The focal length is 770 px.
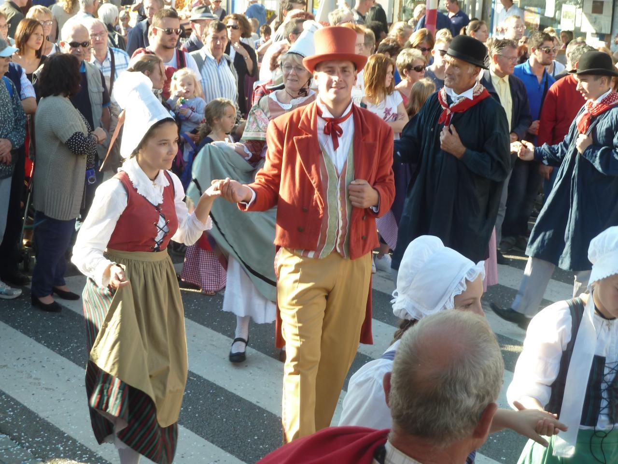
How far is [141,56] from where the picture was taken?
24.0 ft

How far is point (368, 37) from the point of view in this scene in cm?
931

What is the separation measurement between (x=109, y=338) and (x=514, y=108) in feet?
19.6

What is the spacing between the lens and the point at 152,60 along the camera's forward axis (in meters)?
7.21

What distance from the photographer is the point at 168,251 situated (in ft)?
25.6

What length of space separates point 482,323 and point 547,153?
492 cm

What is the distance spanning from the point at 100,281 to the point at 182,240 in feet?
2.05

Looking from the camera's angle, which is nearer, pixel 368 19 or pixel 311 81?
pixel 311 81

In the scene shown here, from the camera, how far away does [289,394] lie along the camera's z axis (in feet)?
13.0

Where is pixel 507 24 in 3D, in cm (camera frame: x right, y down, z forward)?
(298, -312, 1165)

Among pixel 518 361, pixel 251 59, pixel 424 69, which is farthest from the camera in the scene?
pixel 251 59

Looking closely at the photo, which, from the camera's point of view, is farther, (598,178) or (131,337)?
(598,178)

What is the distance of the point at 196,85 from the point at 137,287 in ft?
14.7

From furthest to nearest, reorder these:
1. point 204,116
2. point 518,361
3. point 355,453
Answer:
1. point 204,116
2. point 518,361
3. point 355,453

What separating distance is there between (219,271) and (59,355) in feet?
5.11

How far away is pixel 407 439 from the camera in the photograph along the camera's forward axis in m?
1.77

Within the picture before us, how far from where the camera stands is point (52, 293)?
6.39 meters

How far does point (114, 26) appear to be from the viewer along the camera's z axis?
12531 millimetres

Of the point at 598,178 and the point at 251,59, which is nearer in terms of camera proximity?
the point at 598,178

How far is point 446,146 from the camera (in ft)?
17.9

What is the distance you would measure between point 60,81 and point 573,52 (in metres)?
5.46

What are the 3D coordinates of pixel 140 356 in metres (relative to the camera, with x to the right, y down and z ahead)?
(-0.79, 0.58, 3.63)

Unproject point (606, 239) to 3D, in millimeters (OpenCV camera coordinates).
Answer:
(1084, 29, 2818)
